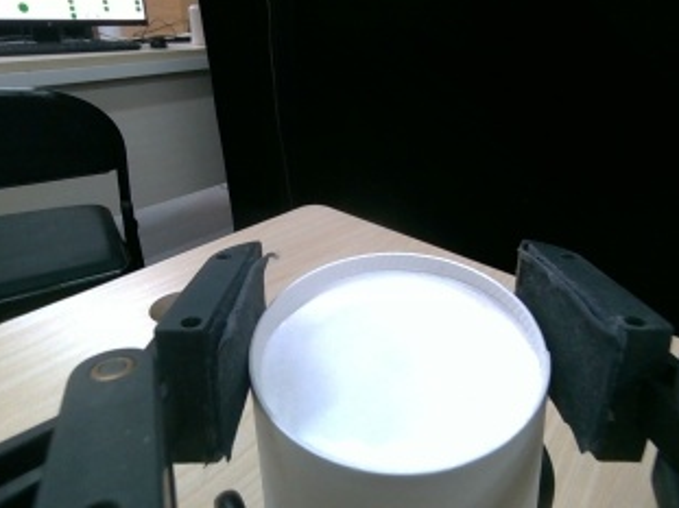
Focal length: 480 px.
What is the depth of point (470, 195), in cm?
118.9
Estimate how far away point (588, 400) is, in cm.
7.8
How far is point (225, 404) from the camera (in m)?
0.076
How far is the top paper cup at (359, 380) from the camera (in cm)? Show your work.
Real size: about 4.9 cm
Edge pixels: (252, 380), (546, 380)
Size in pixels = 546 - 252 = 294 px
Distance = focal length * real size / size in pixels = 480 * 4.9 / 294 = 8.0 cm
